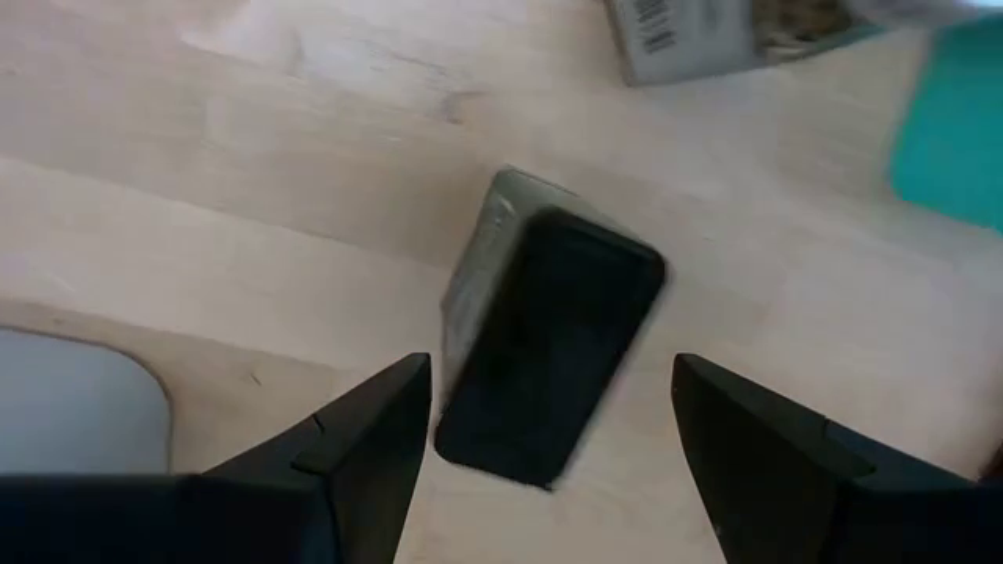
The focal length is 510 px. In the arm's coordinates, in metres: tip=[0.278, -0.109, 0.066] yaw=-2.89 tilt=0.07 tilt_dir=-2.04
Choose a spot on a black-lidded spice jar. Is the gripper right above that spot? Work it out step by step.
Black-lidded spice jar: pixel (547, 348)
Where the gripper would land: (553, 370)
Offset right in the picture ≈ -0.003 m
Offset up in the picture ≈ 0.009 m
Picture right, in the arm's axes = (cos(yaw), sin(yaw)) = (cos(-2.89), sin(-2.89)) = (-0.969, -0.249)
Picture up, in the arm's axes = (-sin(yaw), cos(yaw)) = (0.249, -0.969)
Move = offset right × picture right + offset up × picture up = -0.003 × (-0.969, -0.249) + 0.009 × (0.249, -0.969) = (0.005, -0.008) m
Goal = tip + move = (0.278, -0.109) + (0.005, -0.008) = (0.283, -0.117) m
Distance to move = √(0.005² + (-0.008)²) = 0.009 m
Lined up (within 0.02 m)? 0.009 < 0.02, so yes
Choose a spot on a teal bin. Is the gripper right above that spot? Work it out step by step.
Teal bin: pixel (958, 127)
Where the gripper would land: (553, 370)
Offset right in the picture ≈ 0.135 m
Offset up in the picture ≈ 0.050 m
Picture right, in the arm's axes = (cos(yaw), sin(yaw)) = (cos(-2.89), sin(-2.89)) = (-0.969, -0.249)
Picture up, in the arm's axes = (-sin(yaw), cos(yaw)) = (0.249, -0.969)
Move = offset right × picture right + offset up × picture up = 0.135 × (-0.969, -0.249) + 0.050 × (0.249, -0.969) = (-0.118, -0.082) m
Goal = tip + move = (0.278, -0.109) + (-0.118, -0.082) = (0.160, -0.191) m
Distance to move = √((-0.118)² + (-0.082)²) = 0.144 m
Lined up (within 0.02 m)? 0.144 ≥ 0.02, so no
